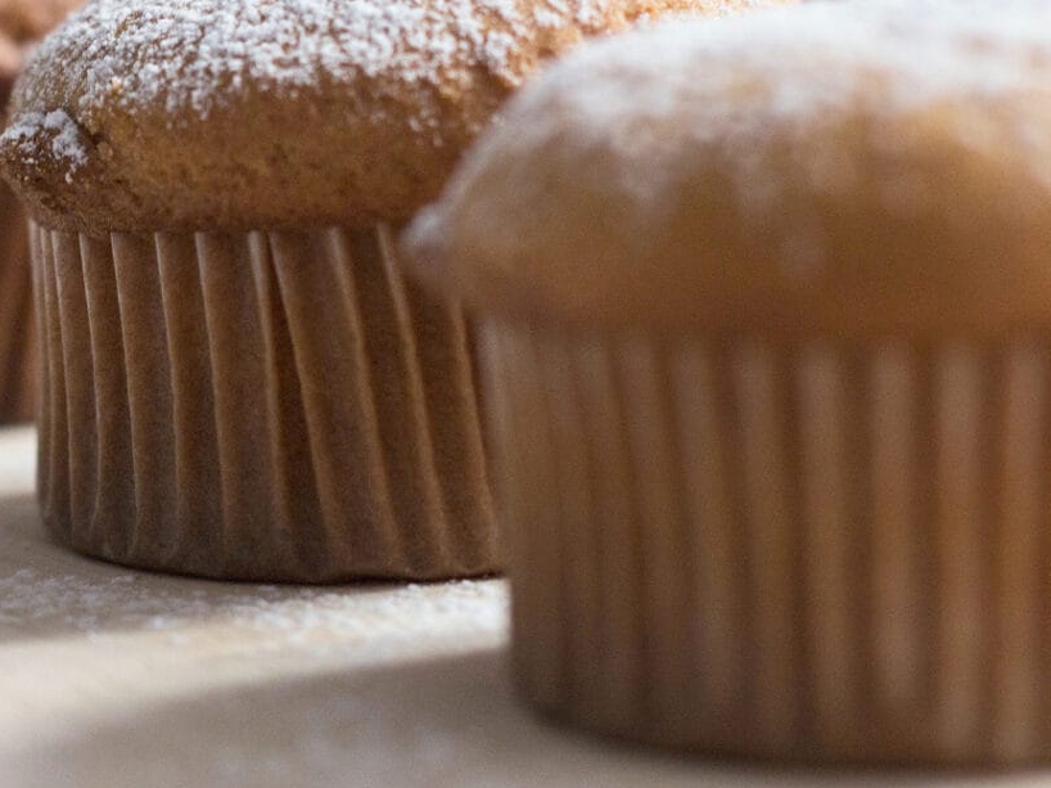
Depth estimate for the muffin at x=302, y=202, please. Give it in mm. Reply in plain English.
Answer: The muffin at x=302, y=202 sits 280 mm from the camera.
How far is the golden brown muffin crust at x=350, y=37 from me, looking through this camera (mm)? Reply in plain English.
Answer: The golden brown muffin crust at x=350, y=37 is at a depth of 280 mm.
